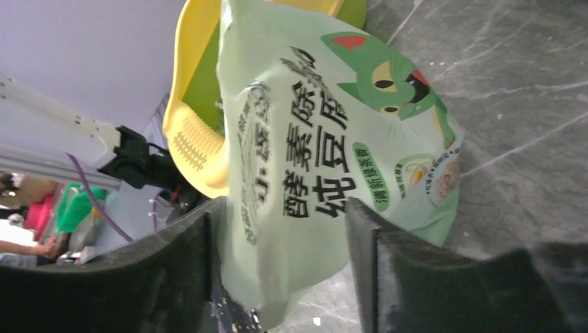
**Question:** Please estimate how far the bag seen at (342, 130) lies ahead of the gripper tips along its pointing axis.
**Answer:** Around 1.8 inches

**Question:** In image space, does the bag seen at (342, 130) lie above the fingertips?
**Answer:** Yes

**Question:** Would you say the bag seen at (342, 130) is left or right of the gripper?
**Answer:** Right

